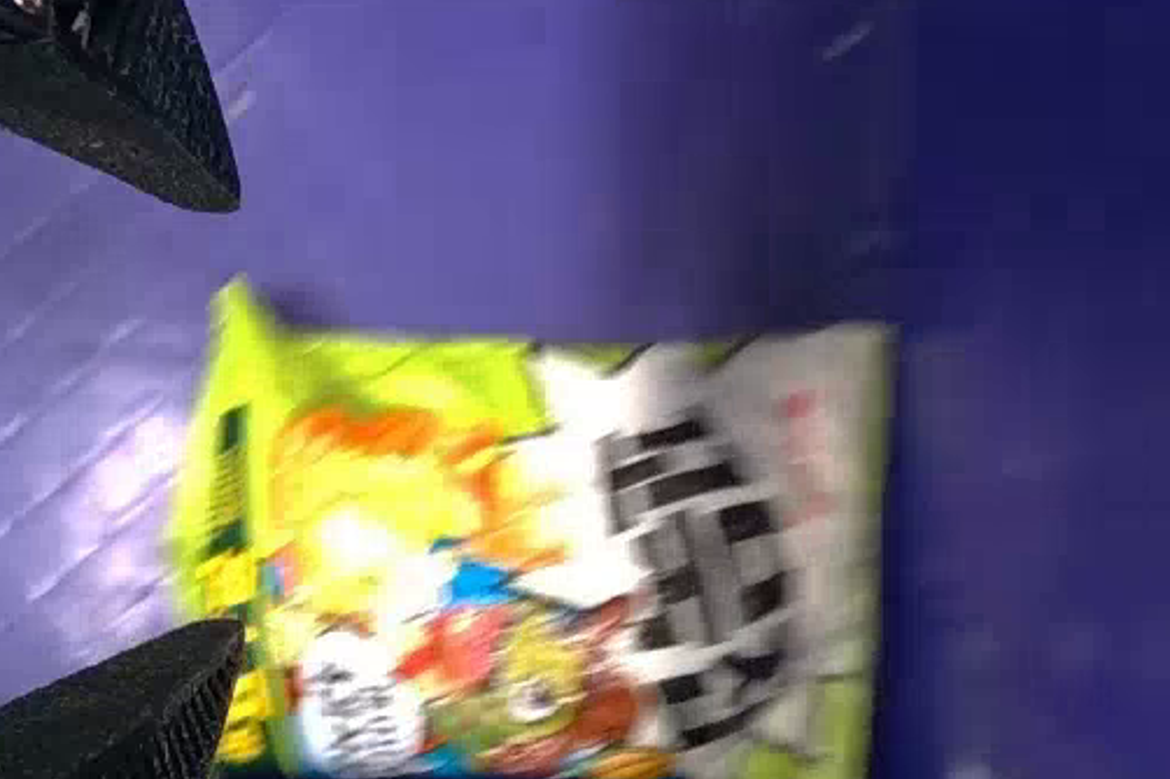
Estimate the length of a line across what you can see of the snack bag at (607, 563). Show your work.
Physical size ~ 23.9 cm
Opposite edges: (169, 533), (880, 583)
Size in pixels = sqrt((880 - 169)**2 + (583 - 533)**2) = 713 px
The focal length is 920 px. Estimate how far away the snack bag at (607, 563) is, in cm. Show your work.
Distance = focal length * physical size / size in pixels = 920 * 23.9 / 713 = 30.8 cm
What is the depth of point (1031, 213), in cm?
24.2
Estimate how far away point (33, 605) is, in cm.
33.1
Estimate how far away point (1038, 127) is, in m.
0.241
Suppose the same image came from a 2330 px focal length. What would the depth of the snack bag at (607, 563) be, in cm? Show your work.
Distance = focal length * physical size / size in pixels = 2330 * 23.9 / 713 = 78.1 cm
